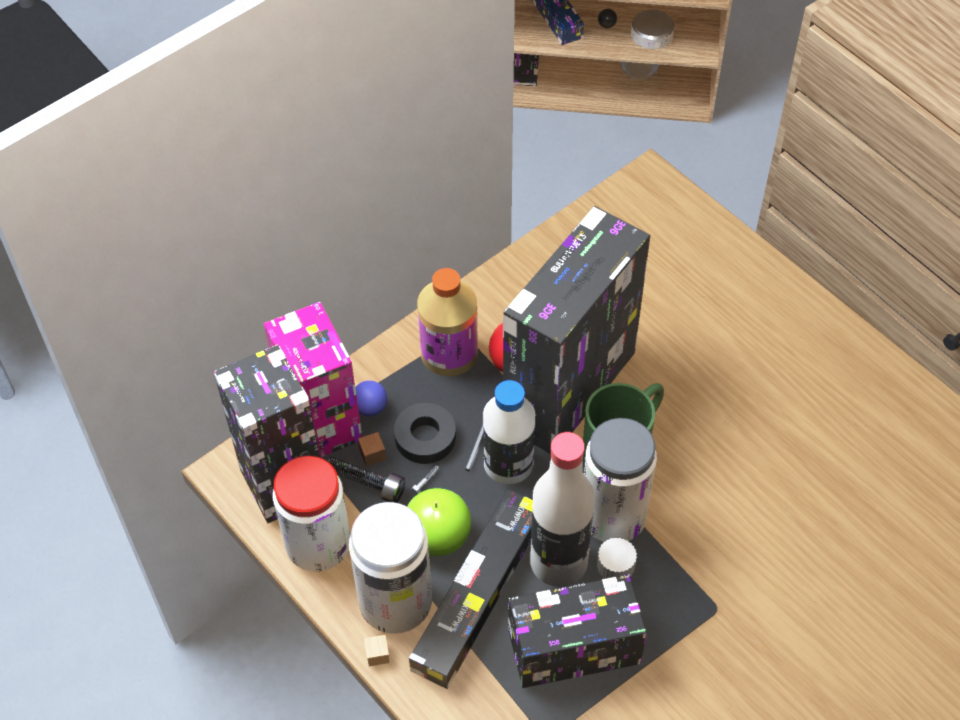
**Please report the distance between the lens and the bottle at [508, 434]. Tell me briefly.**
Around 1.57 meters.

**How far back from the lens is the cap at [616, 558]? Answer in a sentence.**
The camera is 1.58 meters from the cap at [616, 558].

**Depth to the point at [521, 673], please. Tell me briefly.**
About 1.50 meters from the camera.

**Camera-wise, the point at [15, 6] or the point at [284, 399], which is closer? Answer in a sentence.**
That's the point at [284, 399].

